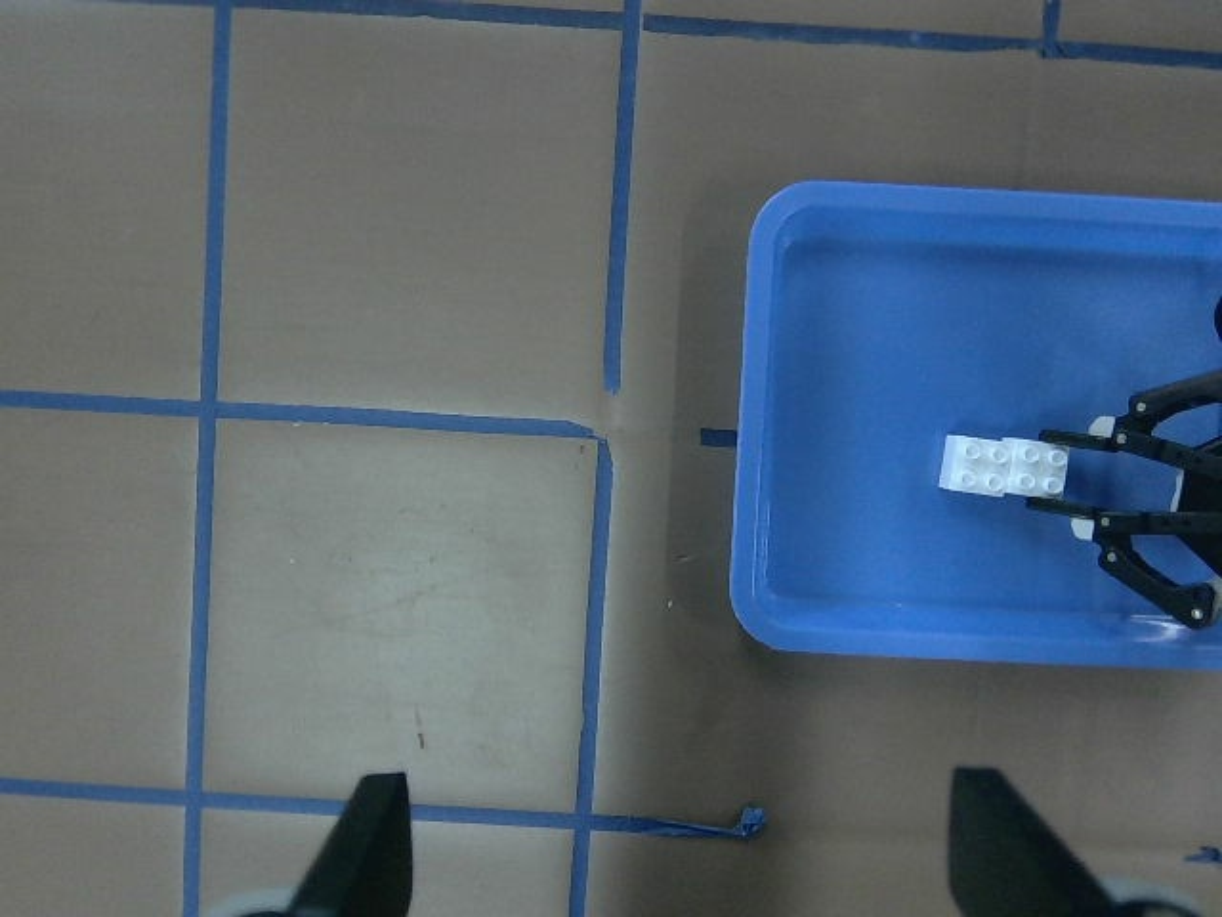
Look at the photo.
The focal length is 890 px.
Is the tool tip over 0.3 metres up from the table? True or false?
true

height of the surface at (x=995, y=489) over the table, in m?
It's 0.024 metres up.

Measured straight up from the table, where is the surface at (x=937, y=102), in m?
It's 0.000 metres up.

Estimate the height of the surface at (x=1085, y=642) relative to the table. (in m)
It's 0.030 metres up.

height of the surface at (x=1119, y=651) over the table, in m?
It's 0.031 metres up.

